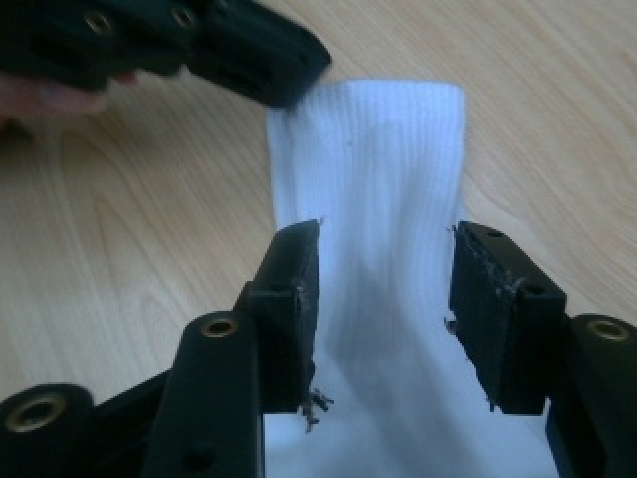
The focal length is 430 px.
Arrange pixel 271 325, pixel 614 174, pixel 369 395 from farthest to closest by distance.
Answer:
pixel 614 174, pixel 369 395, pixel 271 325

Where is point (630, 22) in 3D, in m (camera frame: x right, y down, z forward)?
(0.147, -0.102, 0.194)

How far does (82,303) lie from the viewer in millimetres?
163

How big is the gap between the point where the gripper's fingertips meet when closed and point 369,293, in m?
0.041

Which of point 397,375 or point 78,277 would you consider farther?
point 78,277

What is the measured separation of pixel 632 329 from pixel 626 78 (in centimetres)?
16.8

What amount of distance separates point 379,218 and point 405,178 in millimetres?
19

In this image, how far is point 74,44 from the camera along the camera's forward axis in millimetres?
102

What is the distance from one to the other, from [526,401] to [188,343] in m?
0.058

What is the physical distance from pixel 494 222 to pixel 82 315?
0.512ft

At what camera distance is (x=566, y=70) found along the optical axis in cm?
18.6

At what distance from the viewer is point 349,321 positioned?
148 mm

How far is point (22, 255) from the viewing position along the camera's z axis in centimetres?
17.3

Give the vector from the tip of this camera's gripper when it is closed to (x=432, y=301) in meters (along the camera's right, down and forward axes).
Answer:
(0.024, 0.015, 0.036)

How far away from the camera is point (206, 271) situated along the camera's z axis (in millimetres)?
163

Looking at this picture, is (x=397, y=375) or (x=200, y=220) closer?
(x=397, y=375)

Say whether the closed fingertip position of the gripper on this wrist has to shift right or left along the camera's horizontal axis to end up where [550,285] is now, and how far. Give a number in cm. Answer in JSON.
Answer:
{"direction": "right", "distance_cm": 2.4}

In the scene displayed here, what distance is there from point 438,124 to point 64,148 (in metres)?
0.158

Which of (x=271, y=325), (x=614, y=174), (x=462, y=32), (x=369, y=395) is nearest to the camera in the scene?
(x=271, y=325)

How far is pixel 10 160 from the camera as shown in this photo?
0.192 meters

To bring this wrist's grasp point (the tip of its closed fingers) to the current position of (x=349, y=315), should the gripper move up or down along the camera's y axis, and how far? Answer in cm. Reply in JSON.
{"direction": "down", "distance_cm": 2.0}

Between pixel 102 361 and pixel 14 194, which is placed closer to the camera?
pixel 102 361

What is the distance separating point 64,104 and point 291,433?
0.114m

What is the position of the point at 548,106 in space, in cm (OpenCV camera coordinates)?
(9.9, -5.7, 18.0)

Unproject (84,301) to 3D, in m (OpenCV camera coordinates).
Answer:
(-0.086, 0.023, 0.163)

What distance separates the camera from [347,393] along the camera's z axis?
0.138m

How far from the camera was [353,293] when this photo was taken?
0.496 ft
